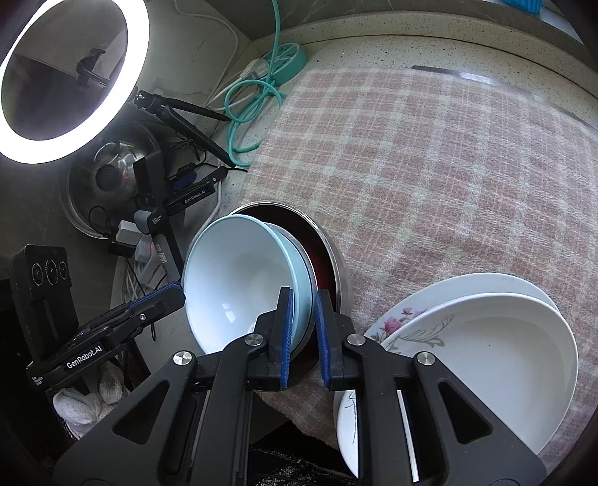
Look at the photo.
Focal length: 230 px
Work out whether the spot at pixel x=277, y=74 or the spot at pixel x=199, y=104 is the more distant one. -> The spot at pixel x=199, y=104
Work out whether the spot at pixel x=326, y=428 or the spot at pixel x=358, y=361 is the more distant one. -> The spot at pixel x=326, y=428
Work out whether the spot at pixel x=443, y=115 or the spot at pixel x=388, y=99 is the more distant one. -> The spot at pixel x=388, y=99
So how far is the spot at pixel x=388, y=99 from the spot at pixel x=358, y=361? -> 253 millimeters
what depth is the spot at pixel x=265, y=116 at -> 360 millimeters
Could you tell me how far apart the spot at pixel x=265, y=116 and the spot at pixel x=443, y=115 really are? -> 289 millimeters
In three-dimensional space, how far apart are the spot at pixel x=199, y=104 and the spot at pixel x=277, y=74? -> 187 millimeters
